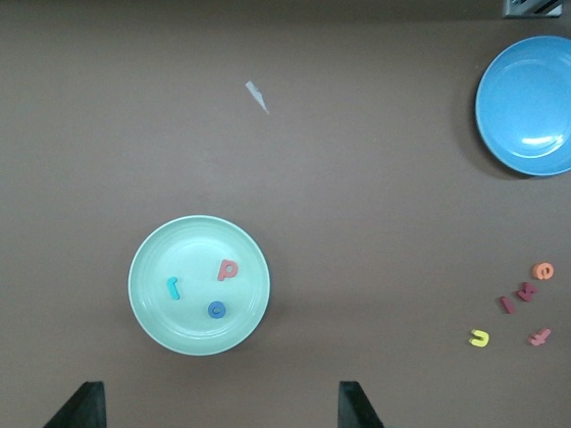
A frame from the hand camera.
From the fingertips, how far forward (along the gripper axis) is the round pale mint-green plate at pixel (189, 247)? 16.1 inches
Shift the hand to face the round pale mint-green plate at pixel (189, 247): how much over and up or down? left 3.0 inches and up 0.7 inches
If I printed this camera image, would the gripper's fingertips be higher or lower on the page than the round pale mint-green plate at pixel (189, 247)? lower
